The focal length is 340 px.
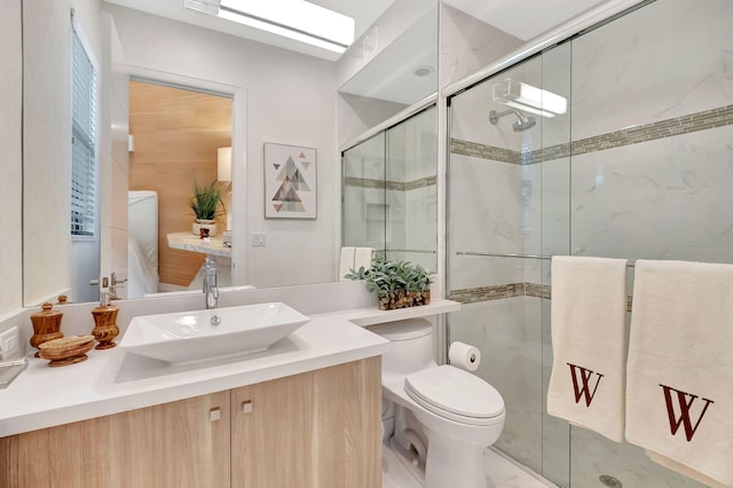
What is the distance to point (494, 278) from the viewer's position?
221 centimetres

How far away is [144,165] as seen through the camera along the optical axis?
1351 mm

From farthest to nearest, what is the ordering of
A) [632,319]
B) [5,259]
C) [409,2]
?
[409,2]
[632,319]
[5,259]

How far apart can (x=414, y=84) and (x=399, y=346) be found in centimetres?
156

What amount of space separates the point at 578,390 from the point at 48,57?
7.72 ft

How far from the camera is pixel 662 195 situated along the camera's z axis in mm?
1768

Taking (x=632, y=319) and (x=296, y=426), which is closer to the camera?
(x=296, y=426)

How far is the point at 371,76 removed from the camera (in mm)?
1936

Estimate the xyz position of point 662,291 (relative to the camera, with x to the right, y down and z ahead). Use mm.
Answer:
(1017, 163, 1173)

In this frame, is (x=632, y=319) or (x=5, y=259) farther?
(x=632, y=319)

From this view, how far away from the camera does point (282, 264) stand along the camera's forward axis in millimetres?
1609

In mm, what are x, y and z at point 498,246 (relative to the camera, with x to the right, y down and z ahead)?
(860, 19, 2221)

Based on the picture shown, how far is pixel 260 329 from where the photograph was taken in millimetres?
1043

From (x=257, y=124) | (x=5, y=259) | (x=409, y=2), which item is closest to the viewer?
(x=5, y=259)

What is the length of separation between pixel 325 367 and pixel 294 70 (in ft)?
4.43

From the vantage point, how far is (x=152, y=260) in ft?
4.52

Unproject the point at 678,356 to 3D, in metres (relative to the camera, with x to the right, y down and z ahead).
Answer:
(1.04, 0.38, 1.14)

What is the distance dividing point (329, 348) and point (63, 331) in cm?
94

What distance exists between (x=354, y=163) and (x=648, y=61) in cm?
167

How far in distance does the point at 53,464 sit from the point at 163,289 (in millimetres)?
685

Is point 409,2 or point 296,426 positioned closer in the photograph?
point 296,426

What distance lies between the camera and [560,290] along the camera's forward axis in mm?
1523

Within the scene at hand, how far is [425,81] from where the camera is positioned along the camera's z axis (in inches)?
82.4
